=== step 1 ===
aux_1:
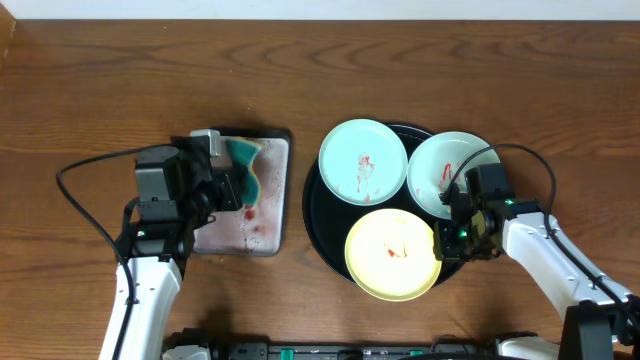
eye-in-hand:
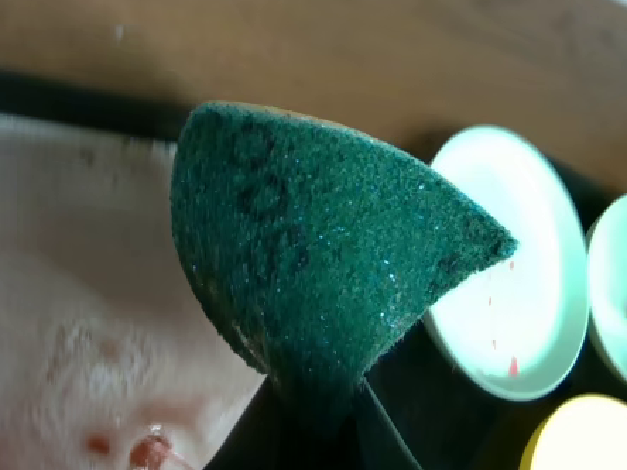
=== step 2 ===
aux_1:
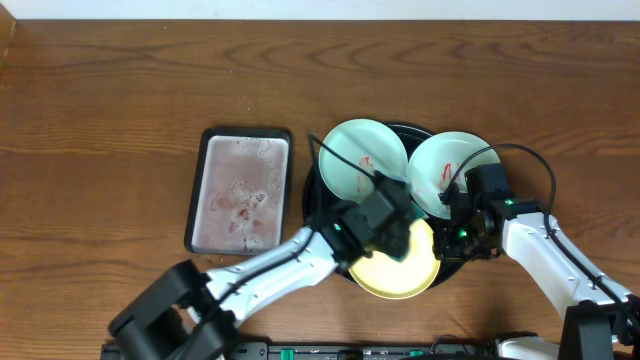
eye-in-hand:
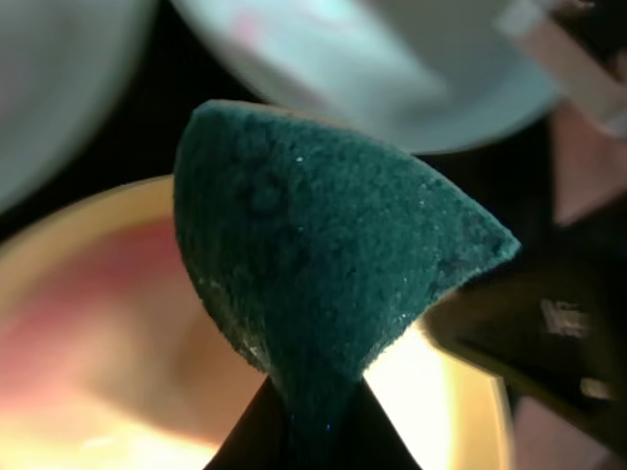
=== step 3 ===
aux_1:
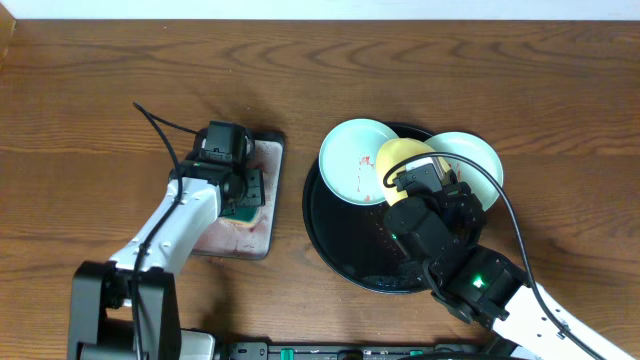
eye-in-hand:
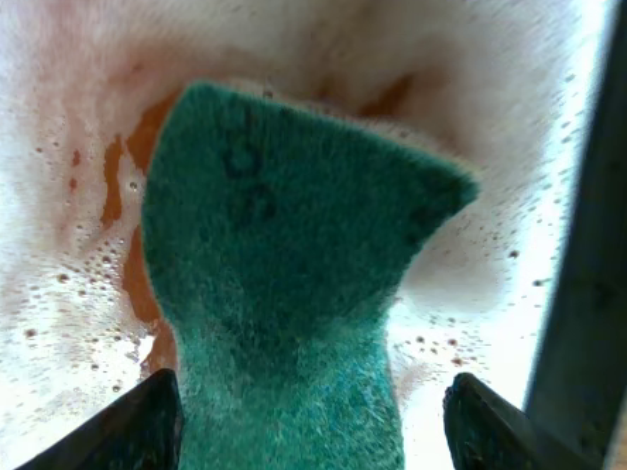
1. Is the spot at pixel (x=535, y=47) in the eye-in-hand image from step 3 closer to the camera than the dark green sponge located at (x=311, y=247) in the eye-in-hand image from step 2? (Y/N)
N
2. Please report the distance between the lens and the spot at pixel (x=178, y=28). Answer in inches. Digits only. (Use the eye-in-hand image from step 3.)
5
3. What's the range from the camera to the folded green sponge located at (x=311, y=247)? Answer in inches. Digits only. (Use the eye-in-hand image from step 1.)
3
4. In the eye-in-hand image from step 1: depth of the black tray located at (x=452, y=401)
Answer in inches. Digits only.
12
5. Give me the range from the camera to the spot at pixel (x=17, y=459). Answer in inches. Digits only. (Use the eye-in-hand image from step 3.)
5
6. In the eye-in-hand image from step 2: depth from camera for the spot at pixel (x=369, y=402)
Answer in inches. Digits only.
3
